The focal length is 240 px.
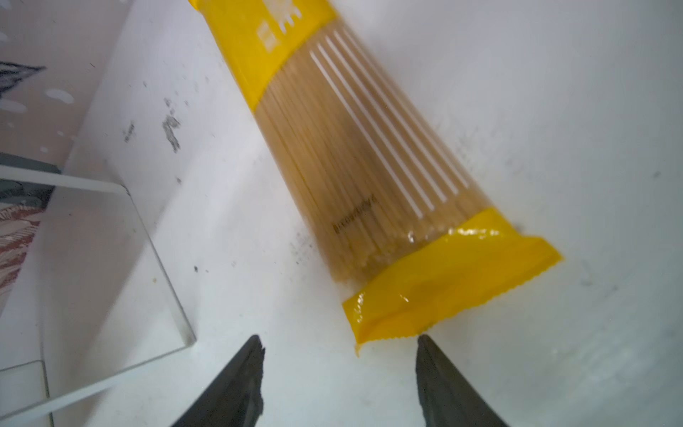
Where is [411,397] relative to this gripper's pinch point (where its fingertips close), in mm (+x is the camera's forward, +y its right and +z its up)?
(25, 36, -37)

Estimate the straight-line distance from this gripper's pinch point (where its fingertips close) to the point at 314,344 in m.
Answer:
0.060

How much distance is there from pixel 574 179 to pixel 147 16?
44.8cm

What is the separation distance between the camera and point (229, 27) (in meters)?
0.181

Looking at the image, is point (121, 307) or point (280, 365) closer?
point (280, 365)

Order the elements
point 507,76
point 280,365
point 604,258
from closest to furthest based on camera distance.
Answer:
point 604,258
point 507,76
point 280,365

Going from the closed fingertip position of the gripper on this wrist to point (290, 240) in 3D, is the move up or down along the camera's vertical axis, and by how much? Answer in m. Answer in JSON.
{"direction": "up", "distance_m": 0.031}

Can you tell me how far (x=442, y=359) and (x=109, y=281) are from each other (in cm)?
35.8

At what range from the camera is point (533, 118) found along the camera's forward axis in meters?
0.108

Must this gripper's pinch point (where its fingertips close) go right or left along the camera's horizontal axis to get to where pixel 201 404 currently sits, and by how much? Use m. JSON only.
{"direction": "left", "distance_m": 0.035}

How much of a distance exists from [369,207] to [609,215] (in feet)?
0.314

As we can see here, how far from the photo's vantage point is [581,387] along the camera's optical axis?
0.093 metres

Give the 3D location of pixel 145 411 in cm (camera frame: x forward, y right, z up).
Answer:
(21.8, -17.8, -17.2)

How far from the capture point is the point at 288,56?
152 mm

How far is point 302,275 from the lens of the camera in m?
0.155

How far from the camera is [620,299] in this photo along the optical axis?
3.55 inches

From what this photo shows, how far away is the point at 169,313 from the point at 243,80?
0.198m

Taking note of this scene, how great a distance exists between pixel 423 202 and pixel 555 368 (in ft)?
0.266

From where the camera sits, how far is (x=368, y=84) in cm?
13.7

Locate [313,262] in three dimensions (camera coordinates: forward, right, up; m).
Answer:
(0.152, -0.017, -0.031)

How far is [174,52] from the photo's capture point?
0.853 feet

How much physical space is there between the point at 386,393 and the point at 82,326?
1.252ft

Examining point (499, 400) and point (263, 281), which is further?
point (263, 281)

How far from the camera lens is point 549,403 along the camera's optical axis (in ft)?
0.317

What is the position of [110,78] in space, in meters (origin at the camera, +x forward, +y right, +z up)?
(0.334, -0.320, 0.172)

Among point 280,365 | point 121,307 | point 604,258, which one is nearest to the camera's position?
point 604,258
